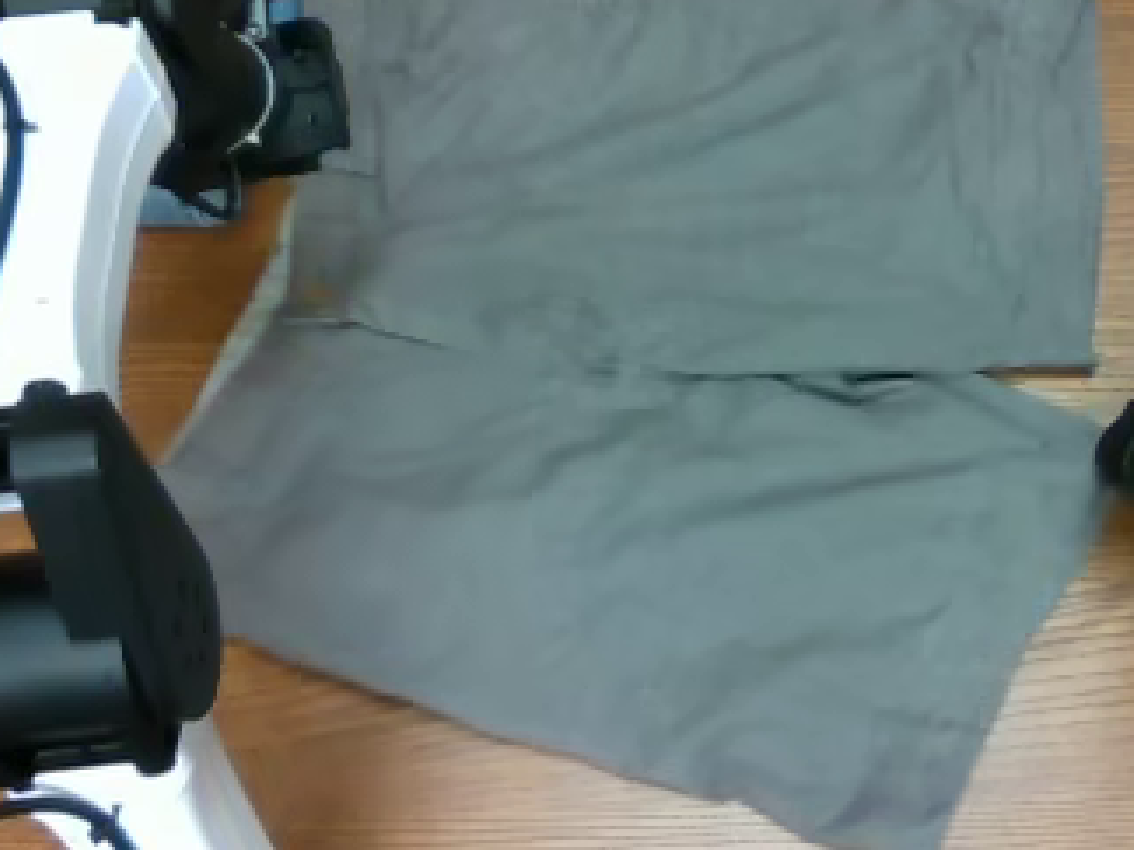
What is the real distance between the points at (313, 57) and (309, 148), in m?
0.045
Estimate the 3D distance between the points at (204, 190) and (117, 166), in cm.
23.8
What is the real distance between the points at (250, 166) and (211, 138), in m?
0.045
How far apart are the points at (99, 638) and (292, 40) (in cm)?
37.6
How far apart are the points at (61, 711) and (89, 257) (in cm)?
14.7
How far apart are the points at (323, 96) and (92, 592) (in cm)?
35.2
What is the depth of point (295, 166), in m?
0.794
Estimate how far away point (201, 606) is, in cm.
53.6
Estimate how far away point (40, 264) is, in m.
0.510
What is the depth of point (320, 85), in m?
0.773
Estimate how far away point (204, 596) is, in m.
0.541
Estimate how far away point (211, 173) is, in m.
0.778
